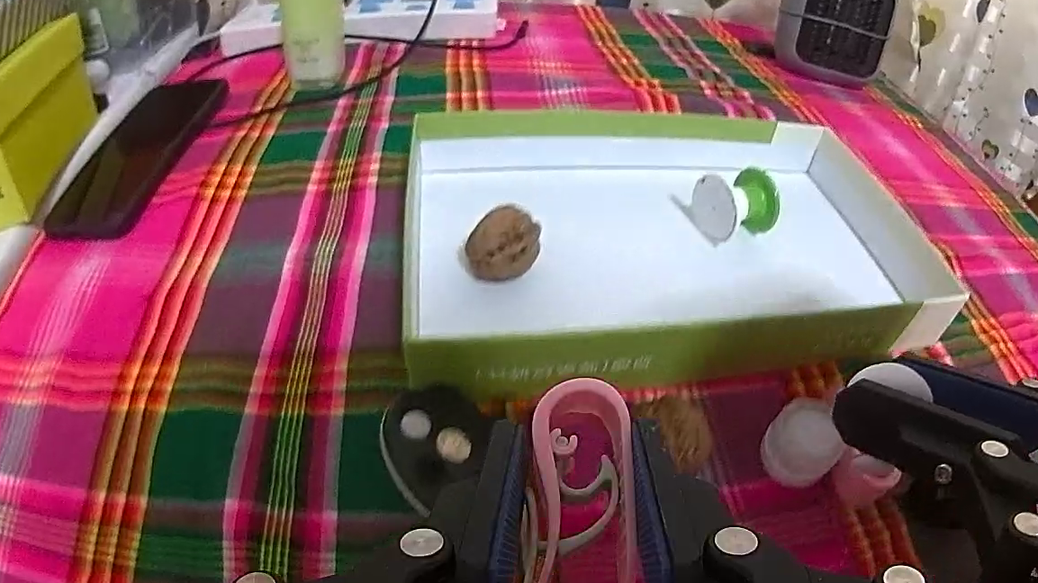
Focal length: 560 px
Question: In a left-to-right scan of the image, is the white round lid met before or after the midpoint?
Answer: after

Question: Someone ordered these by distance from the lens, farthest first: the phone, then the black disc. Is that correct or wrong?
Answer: correct

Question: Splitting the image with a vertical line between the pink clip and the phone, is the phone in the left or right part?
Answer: left

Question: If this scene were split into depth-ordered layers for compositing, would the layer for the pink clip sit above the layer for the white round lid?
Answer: yes

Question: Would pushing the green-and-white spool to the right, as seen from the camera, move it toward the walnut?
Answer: no

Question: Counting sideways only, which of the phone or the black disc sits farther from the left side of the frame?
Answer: the black disc

